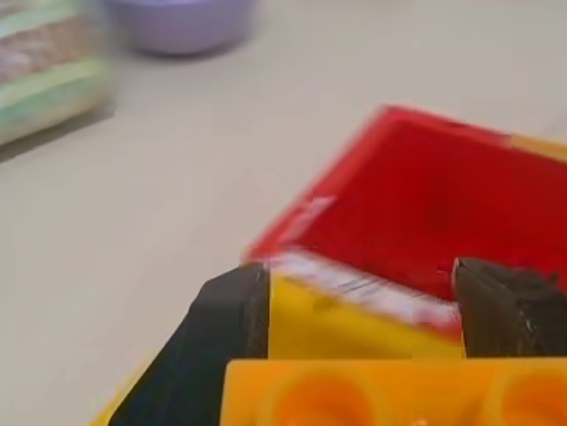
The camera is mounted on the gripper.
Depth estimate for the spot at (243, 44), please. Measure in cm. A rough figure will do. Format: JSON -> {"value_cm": 53}
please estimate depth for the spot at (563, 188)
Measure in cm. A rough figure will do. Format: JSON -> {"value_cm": 24}
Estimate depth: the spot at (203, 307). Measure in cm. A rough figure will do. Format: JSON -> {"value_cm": 8}
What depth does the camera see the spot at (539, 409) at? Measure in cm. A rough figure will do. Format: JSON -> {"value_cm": 6}
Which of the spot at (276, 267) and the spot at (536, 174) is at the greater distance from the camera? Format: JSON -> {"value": "spot at (536, 174)"}
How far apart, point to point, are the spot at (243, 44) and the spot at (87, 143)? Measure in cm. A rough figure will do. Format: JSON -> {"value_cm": 18}
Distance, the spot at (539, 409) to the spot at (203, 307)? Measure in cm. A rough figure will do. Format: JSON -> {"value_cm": 4}
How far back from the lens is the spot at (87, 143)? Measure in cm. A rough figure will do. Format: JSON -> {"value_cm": 41}
